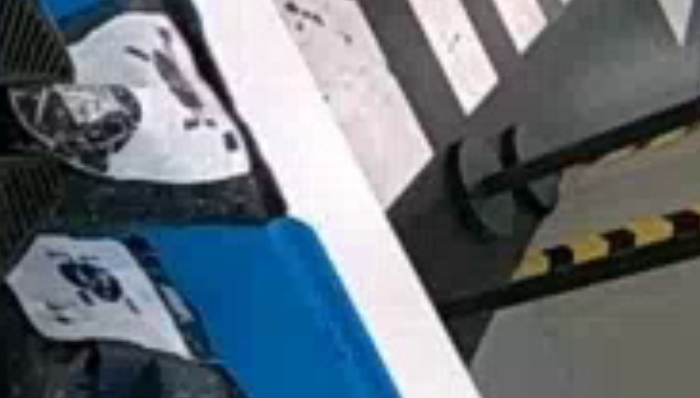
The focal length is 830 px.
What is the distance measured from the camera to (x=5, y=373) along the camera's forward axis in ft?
0.744

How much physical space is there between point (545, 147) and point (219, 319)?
289.3 cm

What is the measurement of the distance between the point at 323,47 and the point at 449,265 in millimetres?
676

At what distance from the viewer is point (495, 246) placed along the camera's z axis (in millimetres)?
2503

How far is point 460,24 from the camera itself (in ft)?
9.158

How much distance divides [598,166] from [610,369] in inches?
31.89

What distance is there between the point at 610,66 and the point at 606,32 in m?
0.250

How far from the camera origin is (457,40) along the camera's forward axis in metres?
2.729

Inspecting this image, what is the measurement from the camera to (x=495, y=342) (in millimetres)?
2275

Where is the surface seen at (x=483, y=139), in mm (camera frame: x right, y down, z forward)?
(425, -193, 2648)

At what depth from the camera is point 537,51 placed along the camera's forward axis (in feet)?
11.215

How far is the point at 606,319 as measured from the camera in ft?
8.183

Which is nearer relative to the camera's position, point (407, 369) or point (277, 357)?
point (277, 357)

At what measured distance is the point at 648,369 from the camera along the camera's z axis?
2509 mm

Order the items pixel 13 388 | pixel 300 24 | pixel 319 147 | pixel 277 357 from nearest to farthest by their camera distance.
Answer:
pixel 13 388 → pixel 277 357 → pixel 319 147 → pixel 300 24

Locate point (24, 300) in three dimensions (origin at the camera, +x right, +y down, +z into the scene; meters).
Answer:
(-0.091, 0.028, 0.233)

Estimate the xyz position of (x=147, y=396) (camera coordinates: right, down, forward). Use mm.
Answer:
(-65, 62, 268)

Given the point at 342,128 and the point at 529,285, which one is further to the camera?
the point at 342,128

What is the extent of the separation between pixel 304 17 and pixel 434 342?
5.076 ft

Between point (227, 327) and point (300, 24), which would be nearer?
point (227, 327)

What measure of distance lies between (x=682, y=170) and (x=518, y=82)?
727mm

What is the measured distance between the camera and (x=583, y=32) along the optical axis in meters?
4.088

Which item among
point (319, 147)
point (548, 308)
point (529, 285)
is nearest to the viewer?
point (319, 147)
